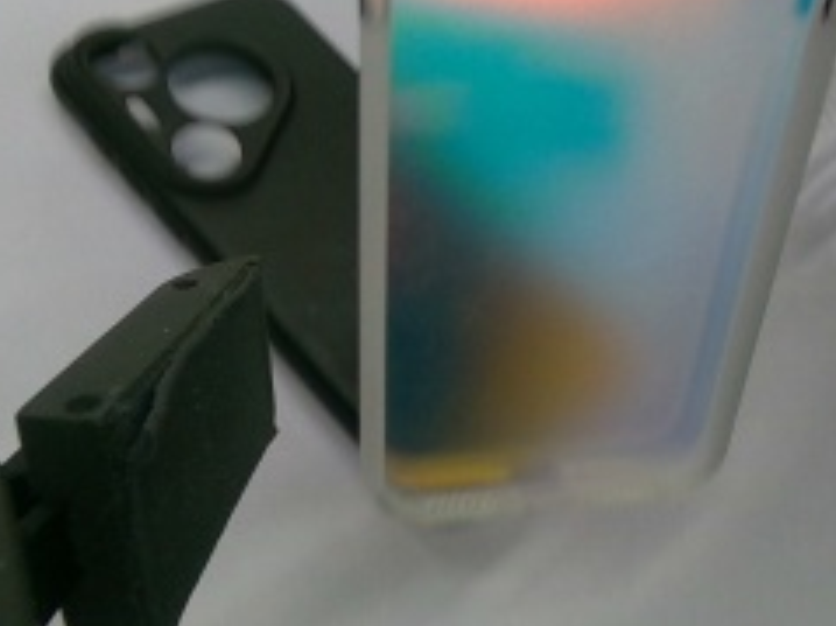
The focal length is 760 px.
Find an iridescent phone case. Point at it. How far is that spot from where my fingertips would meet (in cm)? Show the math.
Where the fingertips would meet: at (554, 304), depth ≈ 11.2 cm
Iridescent phone case: at (606, 5), depth ≈ 11.0 cm
Ahead = object depth - fingertip depth = 11.0 - 11.2 = -0.2 cm
Right of the fingertips ≈ 0.8 cm
Down from the fingertips ≈ -4.3 cm
Total distance = sqrt(ahead^2 + right^2 + down^2) = sqrt((-0.2)^2 + 0.8^2 + (-4.3)^2) = 4.4 cm
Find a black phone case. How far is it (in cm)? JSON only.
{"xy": [271, 211], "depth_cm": 19.8}
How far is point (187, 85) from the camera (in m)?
0.22
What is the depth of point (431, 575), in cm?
17.4
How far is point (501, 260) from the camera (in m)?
0.13
